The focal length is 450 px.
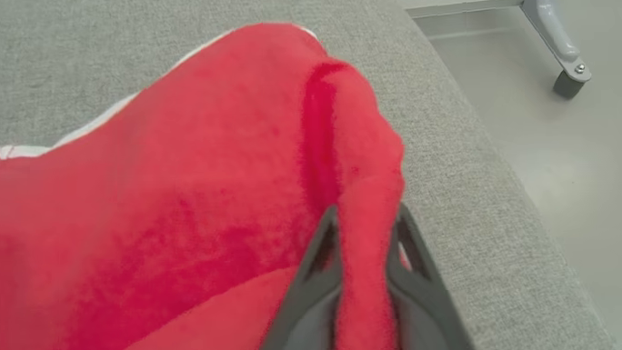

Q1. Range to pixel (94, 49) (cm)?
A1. roughly 23.9 cm

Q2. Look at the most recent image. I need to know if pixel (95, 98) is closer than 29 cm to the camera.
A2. yep

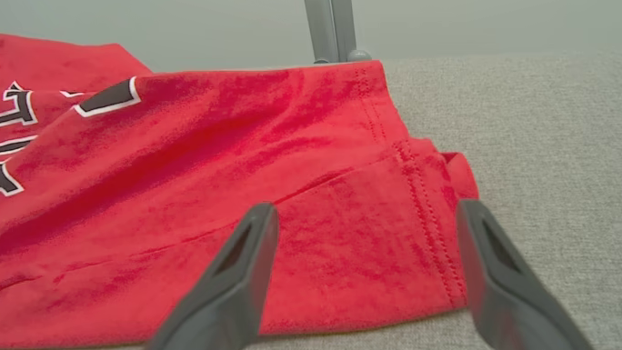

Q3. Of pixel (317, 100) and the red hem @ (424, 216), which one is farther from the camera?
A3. pixel (317, 100)

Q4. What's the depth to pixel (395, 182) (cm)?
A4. roughly 18.8 cm

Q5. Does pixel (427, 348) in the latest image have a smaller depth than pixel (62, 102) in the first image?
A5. yep

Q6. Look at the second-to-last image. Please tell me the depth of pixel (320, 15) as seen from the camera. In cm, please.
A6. roughly 28.3 cm

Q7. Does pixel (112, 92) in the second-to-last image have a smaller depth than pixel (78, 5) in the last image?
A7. yep

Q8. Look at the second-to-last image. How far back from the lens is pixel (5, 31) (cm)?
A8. roughly 24.3 cm

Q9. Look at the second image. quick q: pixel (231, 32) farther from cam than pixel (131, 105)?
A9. yep

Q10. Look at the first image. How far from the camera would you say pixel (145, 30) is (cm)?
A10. roughly 25.3 cm

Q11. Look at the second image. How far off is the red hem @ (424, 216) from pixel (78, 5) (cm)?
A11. roughly 76.3 cm

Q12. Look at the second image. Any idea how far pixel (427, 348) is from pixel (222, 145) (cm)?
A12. roughly 15.1 cm

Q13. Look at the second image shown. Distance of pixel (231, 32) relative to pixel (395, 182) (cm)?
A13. roughly 61.4 cm

